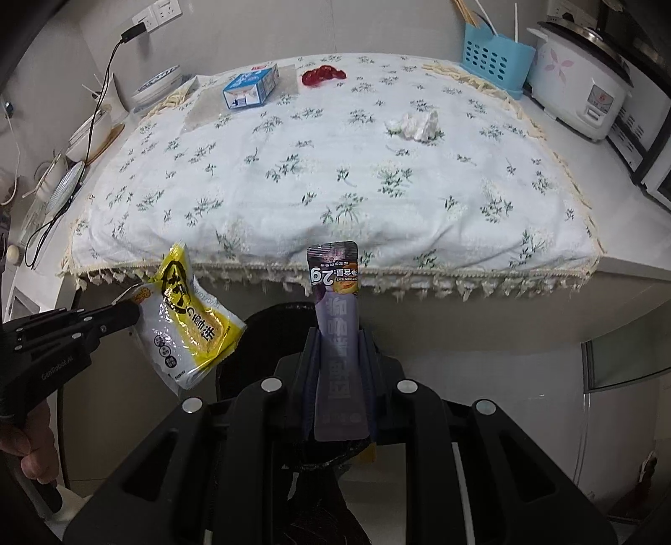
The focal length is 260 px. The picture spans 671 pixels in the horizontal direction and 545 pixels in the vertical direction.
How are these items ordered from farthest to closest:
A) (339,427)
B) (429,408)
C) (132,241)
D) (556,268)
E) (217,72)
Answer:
(217,72)
(132,241)
(556,268)
(339,427)
(429,408)

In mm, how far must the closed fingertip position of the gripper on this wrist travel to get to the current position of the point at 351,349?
8

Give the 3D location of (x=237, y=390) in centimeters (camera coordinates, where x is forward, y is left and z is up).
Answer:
(40.0, 18.6, -20.8)

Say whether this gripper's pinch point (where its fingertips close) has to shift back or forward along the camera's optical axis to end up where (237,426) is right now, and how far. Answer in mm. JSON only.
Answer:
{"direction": "back", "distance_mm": 73}

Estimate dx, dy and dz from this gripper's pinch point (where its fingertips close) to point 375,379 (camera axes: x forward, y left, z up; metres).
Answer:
(-0.049, -0.010, 0.001)

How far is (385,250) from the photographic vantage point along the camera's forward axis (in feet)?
0.778

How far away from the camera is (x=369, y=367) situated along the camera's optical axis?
90 millimetres

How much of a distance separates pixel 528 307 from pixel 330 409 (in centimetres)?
55.8

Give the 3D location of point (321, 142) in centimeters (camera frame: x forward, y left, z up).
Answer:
(28.3, 2.5, 15.8)

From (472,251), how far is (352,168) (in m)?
0.147

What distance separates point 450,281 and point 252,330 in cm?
32.6

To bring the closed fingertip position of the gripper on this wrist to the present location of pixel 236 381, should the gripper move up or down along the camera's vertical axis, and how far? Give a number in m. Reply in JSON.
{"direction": "down", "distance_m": 0.156}

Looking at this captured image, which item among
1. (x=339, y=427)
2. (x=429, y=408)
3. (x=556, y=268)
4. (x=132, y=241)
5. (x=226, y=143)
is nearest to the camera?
(x=429, y=408)

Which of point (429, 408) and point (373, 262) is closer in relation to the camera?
point (429, 408)

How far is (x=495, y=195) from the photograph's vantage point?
231mm

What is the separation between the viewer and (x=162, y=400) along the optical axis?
0.525 metres

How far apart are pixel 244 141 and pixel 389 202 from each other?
216 mm

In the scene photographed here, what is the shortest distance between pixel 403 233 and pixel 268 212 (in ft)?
0.417

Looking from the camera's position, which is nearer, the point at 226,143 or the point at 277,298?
the point at 226,143

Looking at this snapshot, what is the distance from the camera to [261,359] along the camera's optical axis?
474 millimetres

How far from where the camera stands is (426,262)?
24.1 centimetres

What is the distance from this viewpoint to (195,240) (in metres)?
0.245

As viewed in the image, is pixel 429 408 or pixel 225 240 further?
pixel 225 240

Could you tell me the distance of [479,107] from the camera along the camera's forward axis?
1.044 ft

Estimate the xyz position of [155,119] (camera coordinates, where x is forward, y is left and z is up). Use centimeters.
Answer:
(40.4, 43.6, 36.1)

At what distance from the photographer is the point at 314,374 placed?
92mm

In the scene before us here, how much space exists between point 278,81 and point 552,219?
49.2 cm
